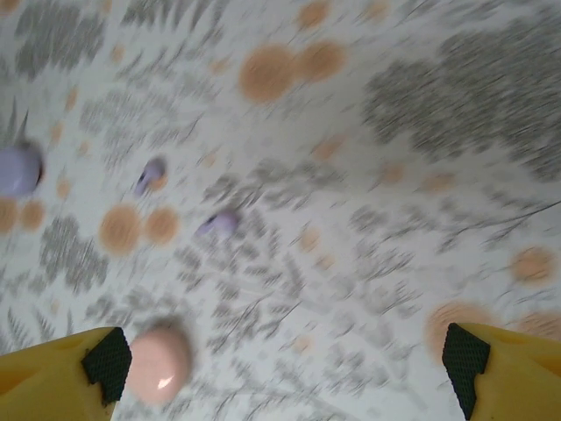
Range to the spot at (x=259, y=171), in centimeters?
25.0 cm.

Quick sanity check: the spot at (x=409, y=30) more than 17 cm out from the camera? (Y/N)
Y.

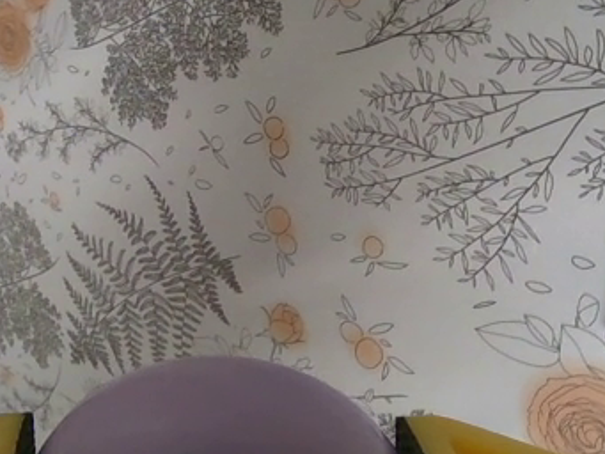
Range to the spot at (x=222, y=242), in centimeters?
30.0 cm.

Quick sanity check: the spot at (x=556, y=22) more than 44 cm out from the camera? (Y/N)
N.

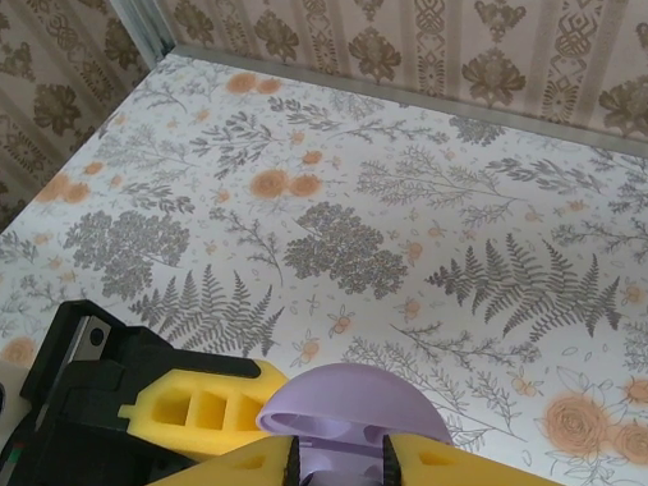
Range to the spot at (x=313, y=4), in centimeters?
58.5 cm.

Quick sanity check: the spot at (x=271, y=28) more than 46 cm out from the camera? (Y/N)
Y.

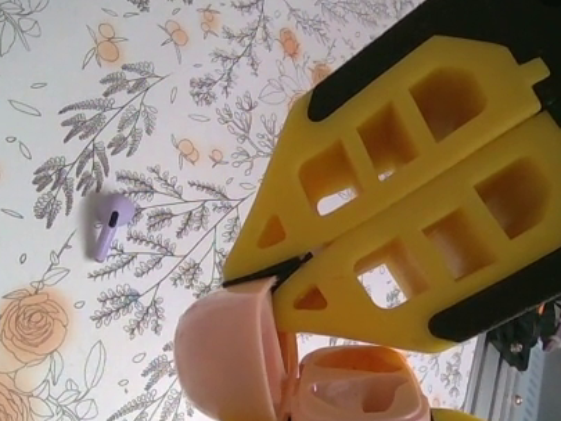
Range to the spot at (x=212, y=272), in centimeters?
29.9 cm.

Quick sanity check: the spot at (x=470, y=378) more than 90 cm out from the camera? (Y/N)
N.

